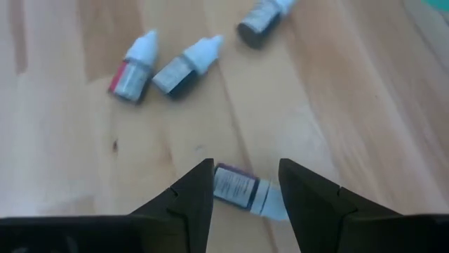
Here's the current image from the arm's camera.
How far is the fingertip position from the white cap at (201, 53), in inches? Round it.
Around 3 in.
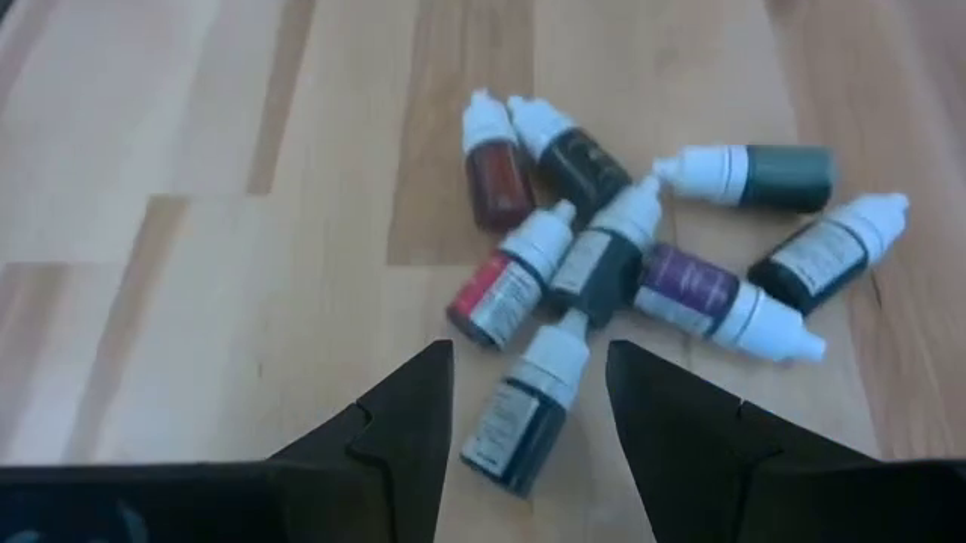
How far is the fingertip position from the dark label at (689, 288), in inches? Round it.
Around 2 in.
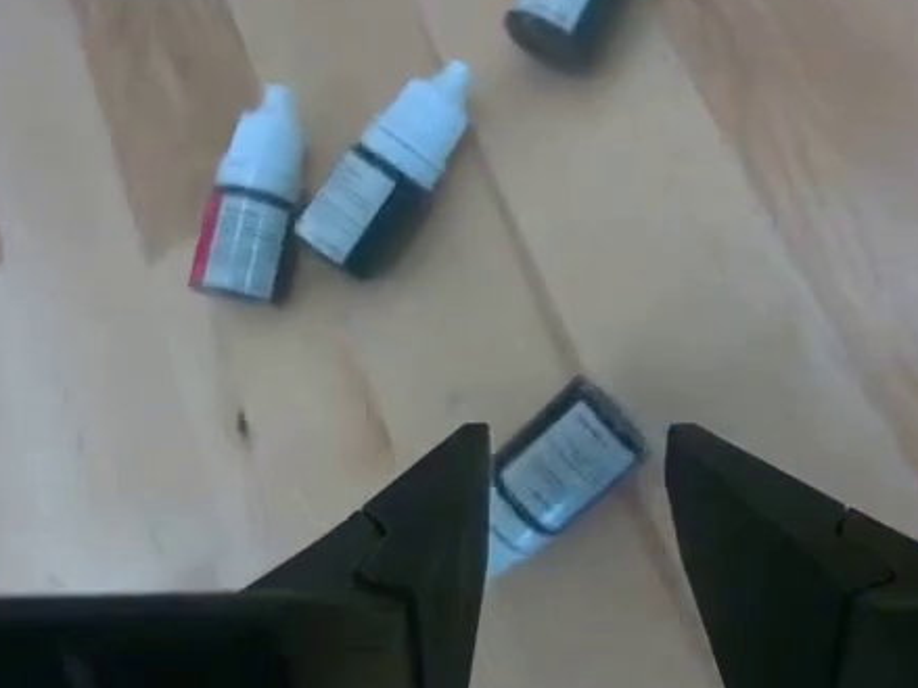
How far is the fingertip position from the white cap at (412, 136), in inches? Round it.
Around 3 in.
